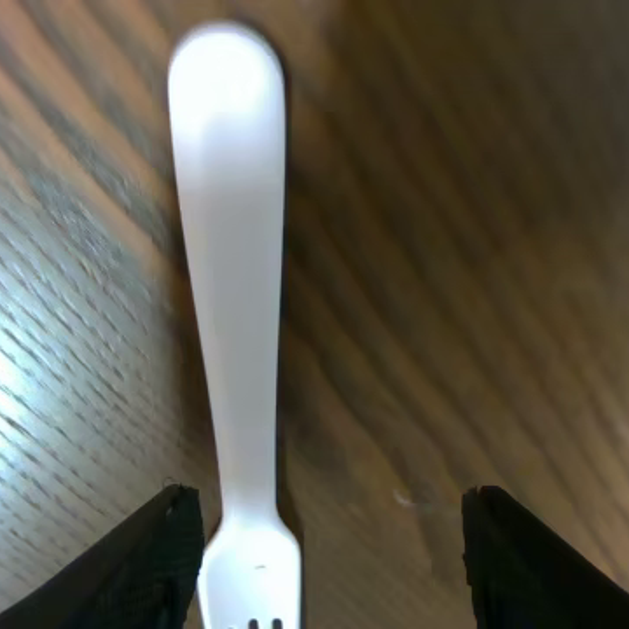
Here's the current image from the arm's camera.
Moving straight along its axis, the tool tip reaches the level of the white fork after 5.0 centimeters.
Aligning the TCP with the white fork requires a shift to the left.
